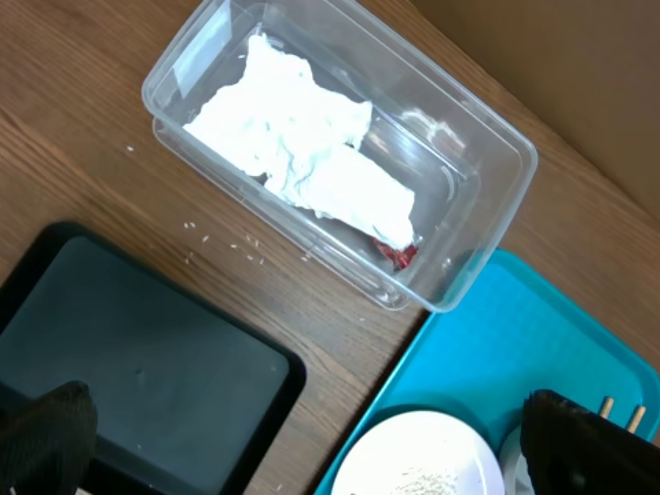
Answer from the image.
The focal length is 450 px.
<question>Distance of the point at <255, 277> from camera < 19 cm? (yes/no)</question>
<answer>no</answer>
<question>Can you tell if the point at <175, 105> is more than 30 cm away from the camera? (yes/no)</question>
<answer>yes</answer>
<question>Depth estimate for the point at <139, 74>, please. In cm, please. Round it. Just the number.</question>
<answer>44</answer>
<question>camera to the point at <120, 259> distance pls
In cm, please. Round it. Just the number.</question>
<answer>42</answer>
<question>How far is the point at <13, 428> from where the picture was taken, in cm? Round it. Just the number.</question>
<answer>7</answer>
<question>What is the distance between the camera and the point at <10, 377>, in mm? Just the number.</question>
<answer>386</answer>
